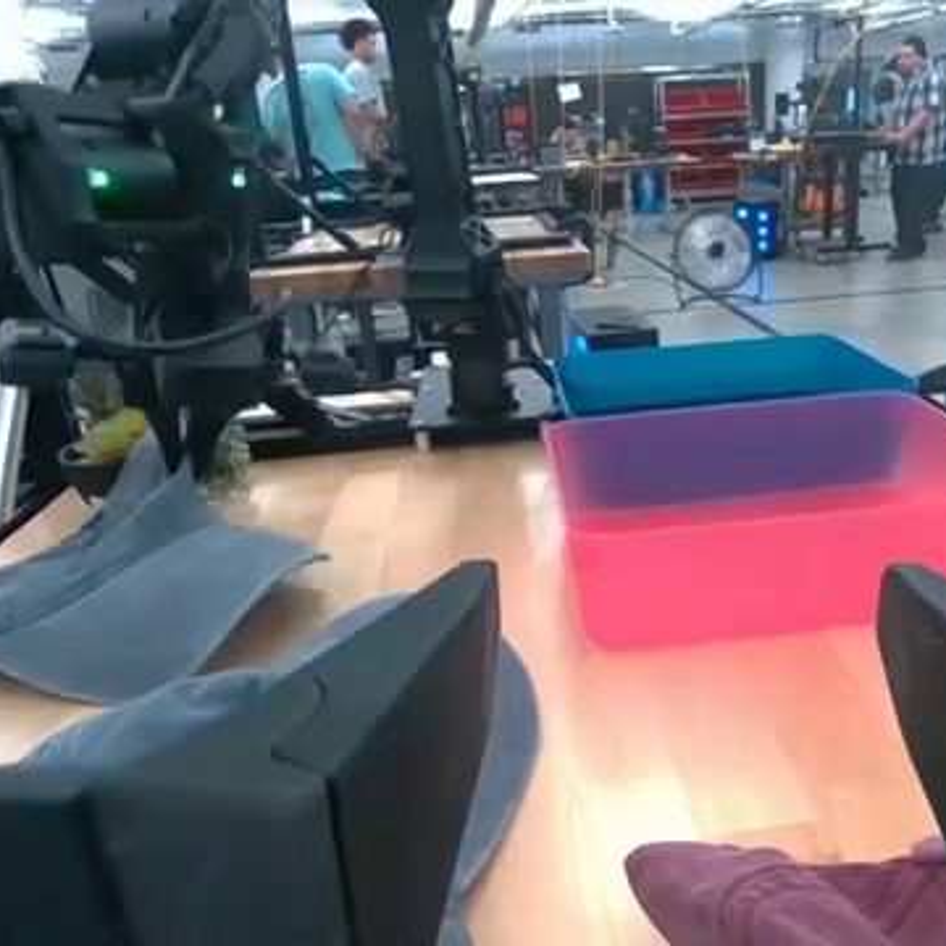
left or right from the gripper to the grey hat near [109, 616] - Left
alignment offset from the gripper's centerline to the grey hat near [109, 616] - 270 mm to the left / 169 mm down
